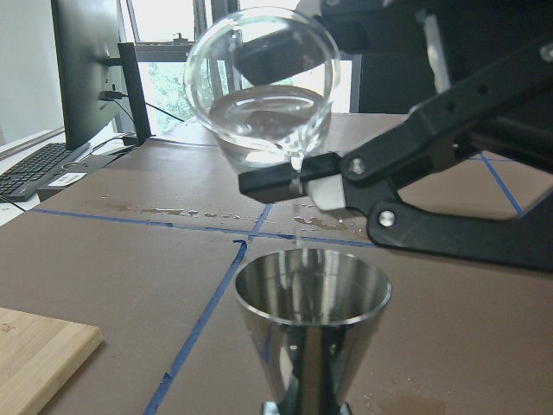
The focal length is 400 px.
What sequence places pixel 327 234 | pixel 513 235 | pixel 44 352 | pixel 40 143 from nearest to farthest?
pixel 513 235
pixel 44 352
pixel 327 234
pixel 40 143

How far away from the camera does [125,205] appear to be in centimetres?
69.3

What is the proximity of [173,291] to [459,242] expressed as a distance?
16.12 inches

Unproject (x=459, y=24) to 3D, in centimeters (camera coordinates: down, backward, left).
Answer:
(-6.1, -13.1, -6.0)

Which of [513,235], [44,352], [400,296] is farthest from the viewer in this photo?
[400,296]

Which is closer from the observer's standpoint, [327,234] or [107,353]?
[107,353]

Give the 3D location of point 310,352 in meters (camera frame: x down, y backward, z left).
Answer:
(0.058, -0.162, -0.014)

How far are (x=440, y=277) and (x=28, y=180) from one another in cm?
100.5

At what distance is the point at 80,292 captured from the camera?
476 millimetres

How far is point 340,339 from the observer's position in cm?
16.0

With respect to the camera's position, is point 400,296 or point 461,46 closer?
point 461,46

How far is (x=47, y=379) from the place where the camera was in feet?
1.116

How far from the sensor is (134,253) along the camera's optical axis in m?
0.552

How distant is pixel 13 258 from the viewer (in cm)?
54.6

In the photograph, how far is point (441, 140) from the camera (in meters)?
0.121

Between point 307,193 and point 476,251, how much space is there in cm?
5.8

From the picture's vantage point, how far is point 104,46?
1016mm

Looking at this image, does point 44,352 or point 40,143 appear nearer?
point 44,352

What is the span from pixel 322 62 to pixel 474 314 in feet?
1.256

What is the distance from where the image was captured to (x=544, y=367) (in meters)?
0.362

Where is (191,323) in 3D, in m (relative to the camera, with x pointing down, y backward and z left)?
(0.120, -0.424, 0.090)

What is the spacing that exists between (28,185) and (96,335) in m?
0.771

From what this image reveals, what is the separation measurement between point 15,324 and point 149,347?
0.140 meters
